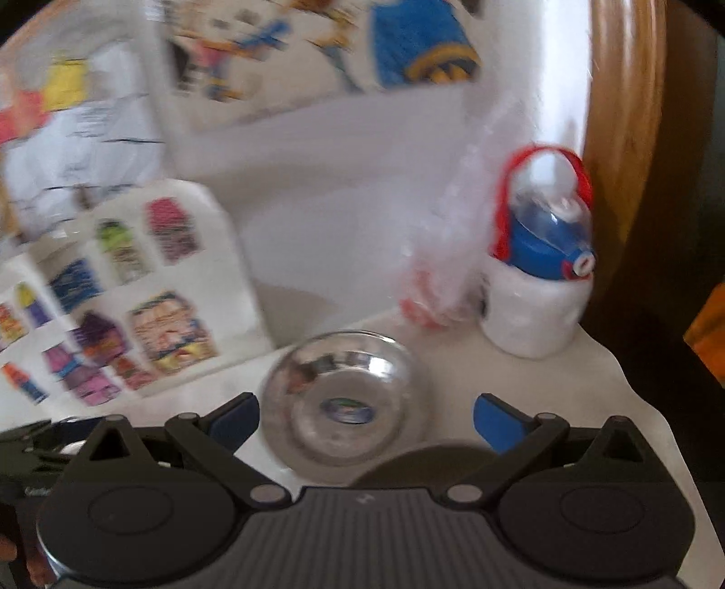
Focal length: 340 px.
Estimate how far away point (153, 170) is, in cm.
20.3
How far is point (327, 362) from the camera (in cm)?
34.0
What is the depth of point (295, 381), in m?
0.328
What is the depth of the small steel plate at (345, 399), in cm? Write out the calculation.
Physical size ~ 16.4 cm
Edge pixels: (269, 446), (416, 359)
Size in pixels = sqrt((416 - 269)**2 + (446 - 359)**2) = 171 px
Distance = focal length * physical size / size in pixels = 340 * 16.4 / 171 = 32.6 cm
